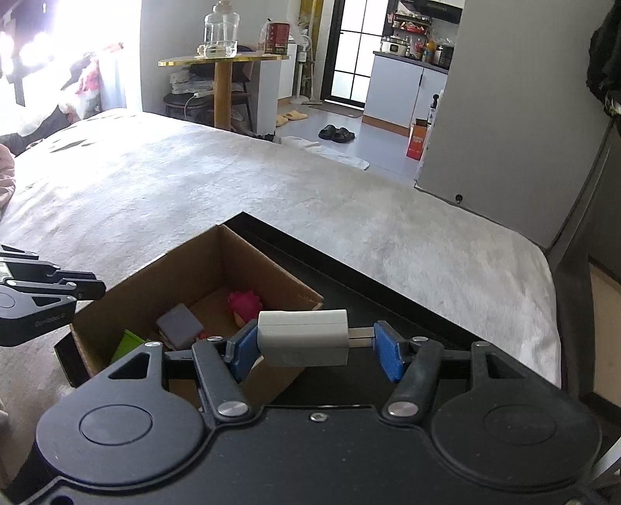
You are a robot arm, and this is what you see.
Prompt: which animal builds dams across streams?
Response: a beaver

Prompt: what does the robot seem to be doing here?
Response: moving small items into or out of a box

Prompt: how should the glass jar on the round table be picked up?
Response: gently, with a steady grip

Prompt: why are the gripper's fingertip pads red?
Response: The fingertip pads are blue, not red.

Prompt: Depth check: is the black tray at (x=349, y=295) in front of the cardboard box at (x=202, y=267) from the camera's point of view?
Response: no

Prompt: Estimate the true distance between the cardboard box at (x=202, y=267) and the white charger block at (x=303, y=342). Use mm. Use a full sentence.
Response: A string stretched from the cardboard box at (x=202, y=267) to the white charger block at (x=303, y=342) would measure 222 mm.

